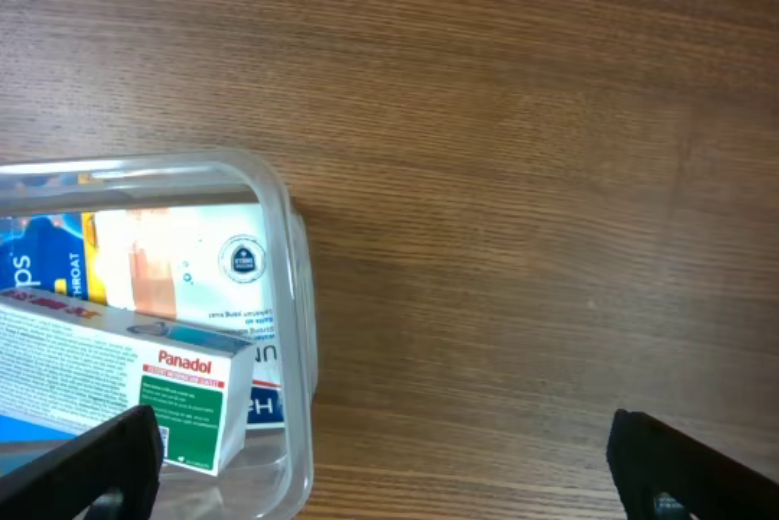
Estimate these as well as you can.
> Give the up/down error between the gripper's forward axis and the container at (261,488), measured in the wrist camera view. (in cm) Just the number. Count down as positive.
8.2
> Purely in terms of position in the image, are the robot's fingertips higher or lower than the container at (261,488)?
Higher
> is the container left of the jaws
Yes
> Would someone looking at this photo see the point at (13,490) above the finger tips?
No
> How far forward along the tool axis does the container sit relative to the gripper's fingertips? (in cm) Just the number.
5.2
